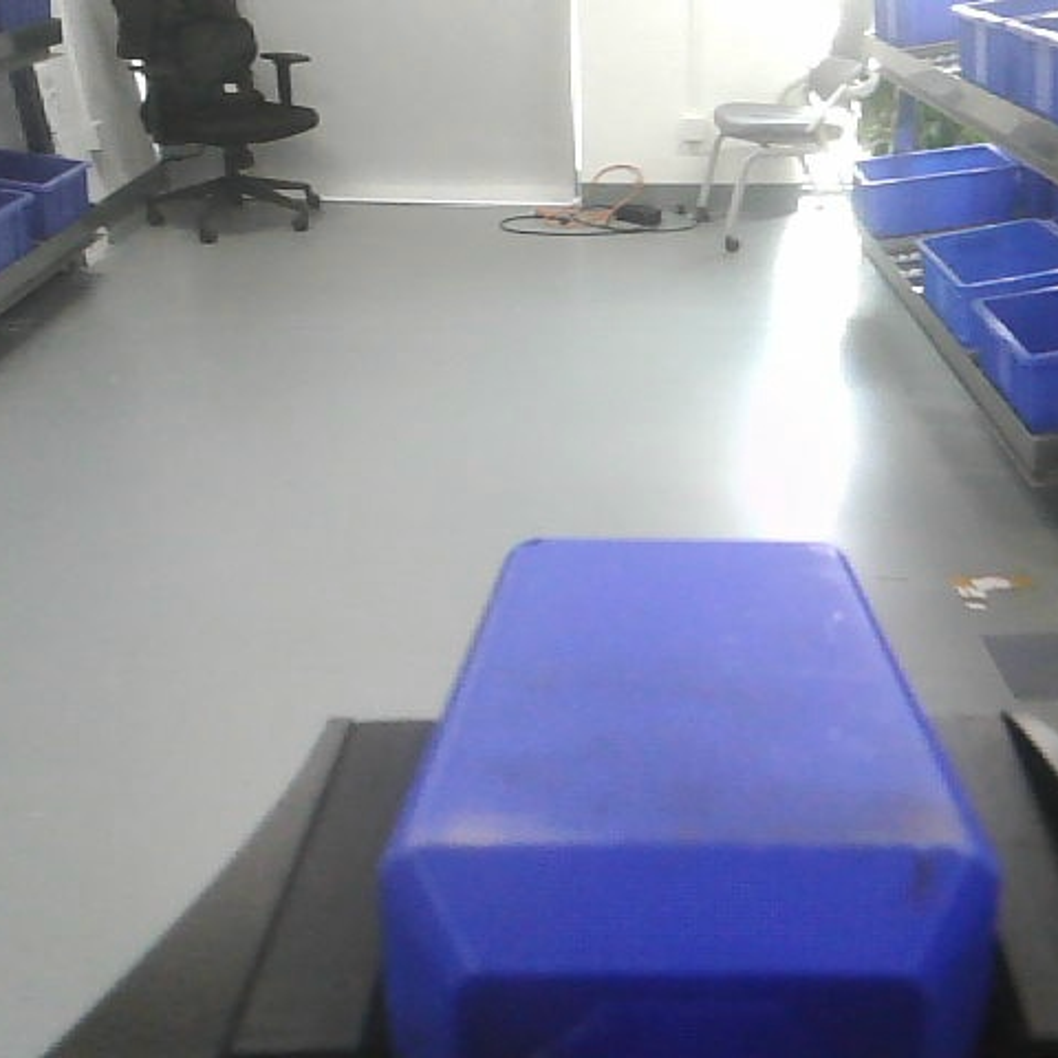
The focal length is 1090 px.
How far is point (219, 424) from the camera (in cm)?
259.7
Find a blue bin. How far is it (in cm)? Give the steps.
Location: (691, 836)
Endpoints: (408, 799), (966, 799)
Size in the image = 966 - 408 = 558 px
True size: about 3.9 cm
Depth = focal length * true size / size in the image = 1090 * 3.9 / 558 = 7.6 cm
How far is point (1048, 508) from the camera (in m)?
2.173
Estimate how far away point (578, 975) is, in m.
0.064
